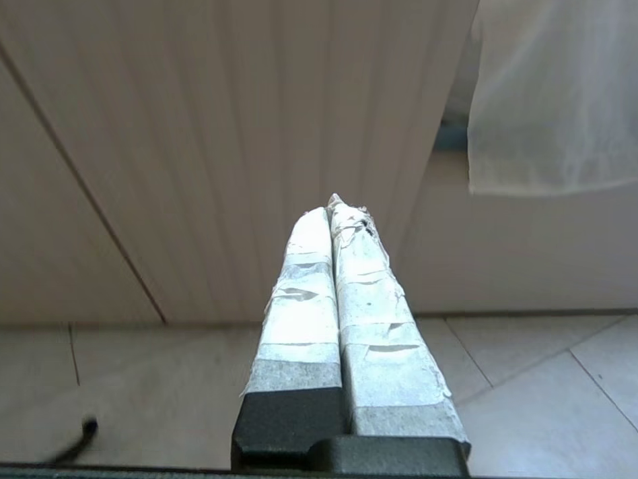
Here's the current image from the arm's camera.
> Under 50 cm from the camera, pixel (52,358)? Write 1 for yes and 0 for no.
0
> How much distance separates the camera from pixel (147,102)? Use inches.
about 16.7 in
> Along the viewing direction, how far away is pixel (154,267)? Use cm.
about 67.6 cm
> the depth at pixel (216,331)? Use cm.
about 88.4 cm
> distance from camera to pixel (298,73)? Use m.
about 0.410 m
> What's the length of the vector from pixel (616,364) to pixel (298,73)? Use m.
about 0.849 m
